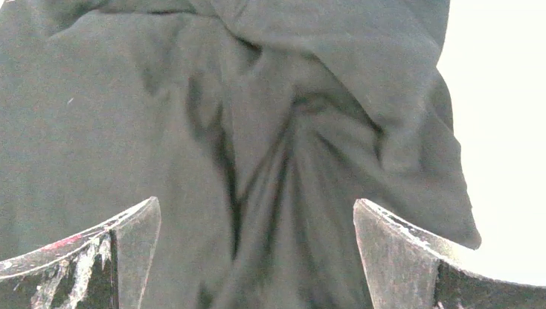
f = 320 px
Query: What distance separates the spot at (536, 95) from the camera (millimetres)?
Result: Approx. 218 mm.
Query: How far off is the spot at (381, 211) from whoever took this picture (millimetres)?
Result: Approx. 124 mm.
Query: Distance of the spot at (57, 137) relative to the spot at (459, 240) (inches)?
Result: Approx. 13.8 in.
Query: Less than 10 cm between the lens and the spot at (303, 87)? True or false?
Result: False.
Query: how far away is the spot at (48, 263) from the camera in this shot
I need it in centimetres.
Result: Approx. 7.4 cm.
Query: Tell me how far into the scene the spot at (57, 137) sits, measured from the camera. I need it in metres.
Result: Approx. 0.297 m.
